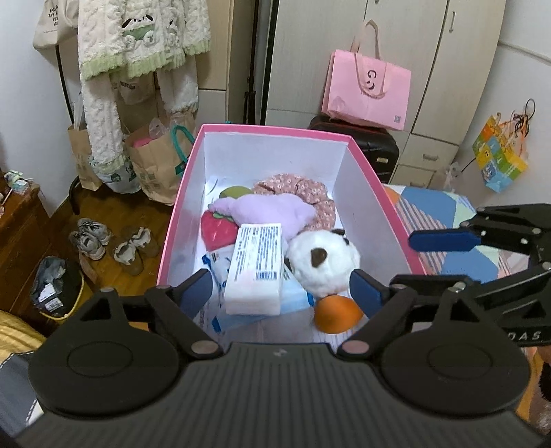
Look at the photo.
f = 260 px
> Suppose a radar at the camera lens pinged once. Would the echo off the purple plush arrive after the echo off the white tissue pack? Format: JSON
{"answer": "yes"}
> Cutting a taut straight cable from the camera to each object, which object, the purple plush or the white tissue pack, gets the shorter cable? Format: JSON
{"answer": "the white tissue pack"}
